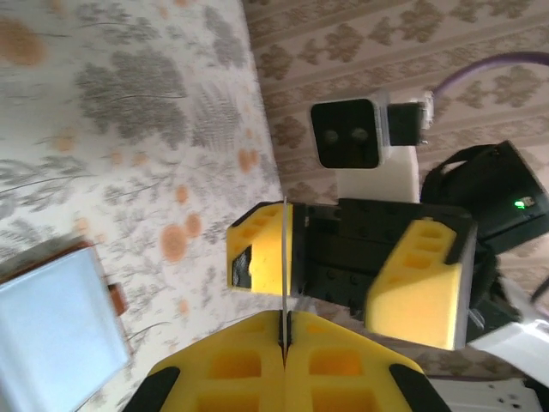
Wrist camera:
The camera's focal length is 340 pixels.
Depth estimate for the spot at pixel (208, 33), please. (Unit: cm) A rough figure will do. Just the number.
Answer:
46
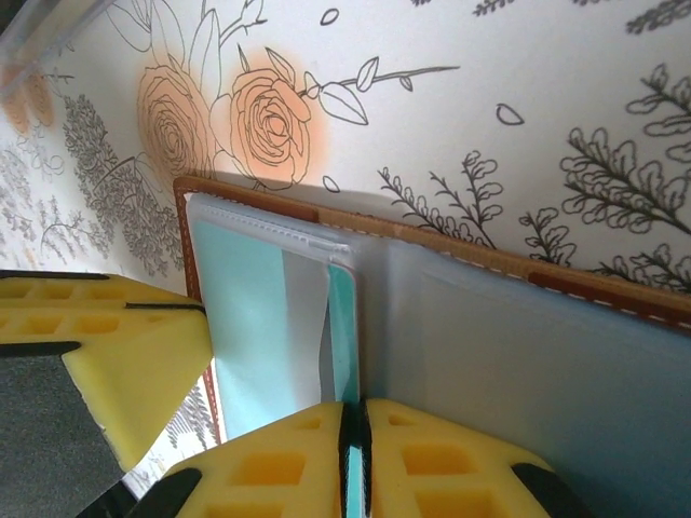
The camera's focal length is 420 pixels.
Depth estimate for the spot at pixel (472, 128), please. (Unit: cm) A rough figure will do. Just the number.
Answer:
6
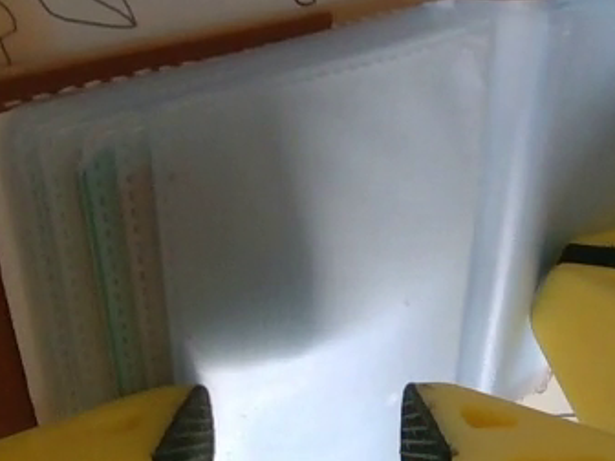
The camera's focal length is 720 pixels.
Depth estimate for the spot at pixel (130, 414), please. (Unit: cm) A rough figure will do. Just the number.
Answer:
8
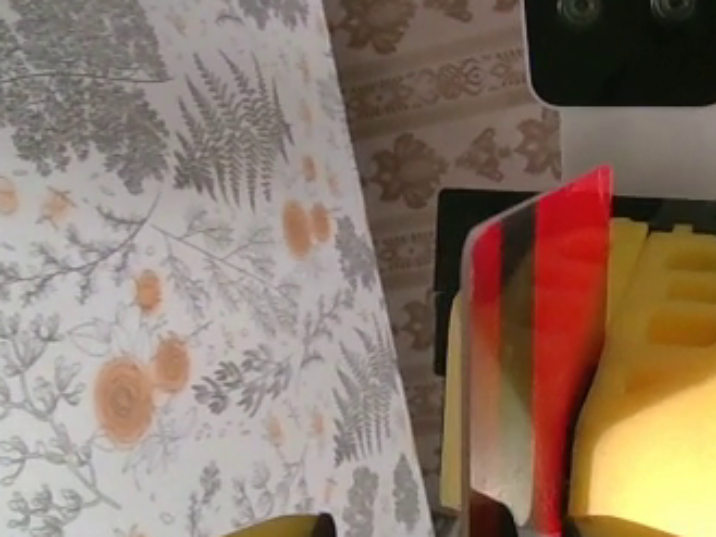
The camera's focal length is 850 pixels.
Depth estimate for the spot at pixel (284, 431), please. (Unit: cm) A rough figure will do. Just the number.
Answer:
52
